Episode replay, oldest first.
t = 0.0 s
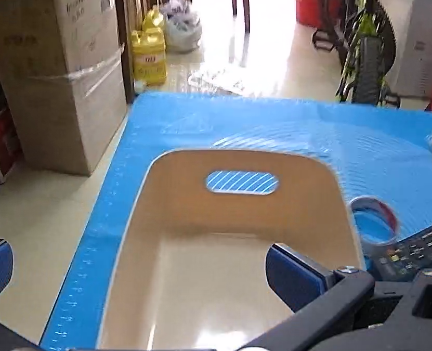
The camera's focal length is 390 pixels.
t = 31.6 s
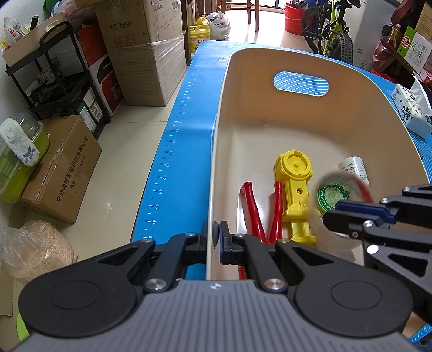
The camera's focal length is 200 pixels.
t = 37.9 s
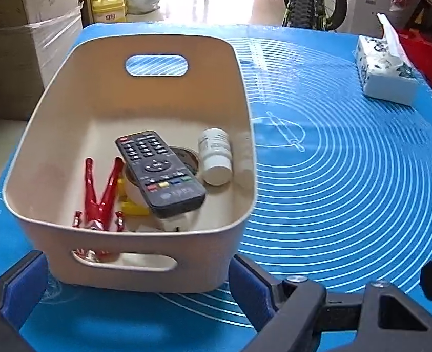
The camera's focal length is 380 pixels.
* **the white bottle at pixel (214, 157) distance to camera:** 42 centimetres
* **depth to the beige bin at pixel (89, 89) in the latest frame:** 47 centimetres
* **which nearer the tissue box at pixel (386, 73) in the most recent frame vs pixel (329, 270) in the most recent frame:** pixel (329, 270) in the most recent frame
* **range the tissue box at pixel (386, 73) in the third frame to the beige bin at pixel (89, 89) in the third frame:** 45 centimetres
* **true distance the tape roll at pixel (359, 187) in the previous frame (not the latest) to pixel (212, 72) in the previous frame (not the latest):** 33 centimetres
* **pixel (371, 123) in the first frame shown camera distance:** 66 centimetres
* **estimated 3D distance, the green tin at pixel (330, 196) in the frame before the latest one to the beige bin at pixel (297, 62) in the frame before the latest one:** 17 centimetres
